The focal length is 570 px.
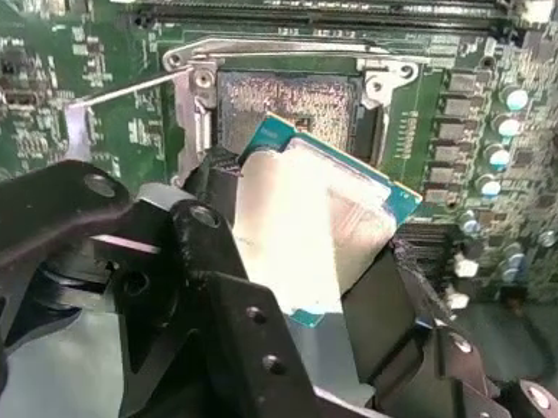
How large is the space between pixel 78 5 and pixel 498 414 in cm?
20.7

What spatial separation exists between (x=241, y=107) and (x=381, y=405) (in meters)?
0.15

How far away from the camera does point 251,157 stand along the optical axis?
0.445ft

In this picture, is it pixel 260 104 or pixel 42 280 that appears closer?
pixel 42 280

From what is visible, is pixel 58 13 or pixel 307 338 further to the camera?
pixel 307 338

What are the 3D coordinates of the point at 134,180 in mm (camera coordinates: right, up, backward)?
(-66, 13, -263)

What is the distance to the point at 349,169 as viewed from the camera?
0.455ft

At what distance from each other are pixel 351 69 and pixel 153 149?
9.1 centimetres

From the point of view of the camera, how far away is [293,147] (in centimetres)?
13.5

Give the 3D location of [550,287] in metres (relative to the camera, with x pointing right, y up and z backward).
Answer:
(0.139, -0.041, -0.294)

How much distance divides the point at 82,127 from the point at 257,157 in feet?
0.29

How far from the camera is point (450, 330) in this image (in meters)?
0.12

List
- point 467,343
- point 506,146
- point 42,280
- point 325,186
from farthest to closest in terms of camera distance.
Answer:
1. point 506,146
2. point 325,186
3. point 467,343
4. point 42,280

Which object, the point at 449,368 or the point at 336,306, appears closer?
the point at 449,368

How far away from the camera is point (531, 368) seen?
0.26 meters

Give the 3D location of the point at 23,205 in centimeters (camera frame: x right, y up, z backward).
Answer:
(-3.9, 0.1, -8.7)

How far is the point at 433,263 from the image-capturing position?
0.924 ft

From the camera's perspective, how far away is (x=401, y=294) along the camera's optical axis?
0.438 feet

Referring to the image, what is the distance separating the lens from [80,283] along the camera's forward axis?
0.10 m

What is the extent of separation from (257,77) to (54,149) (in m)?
0.10

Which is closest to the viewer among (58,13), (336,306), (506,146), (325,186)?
(325,186)

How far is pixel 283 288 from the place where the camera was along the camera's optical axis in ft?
0.51

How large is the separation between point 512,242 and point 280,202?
18.1cm
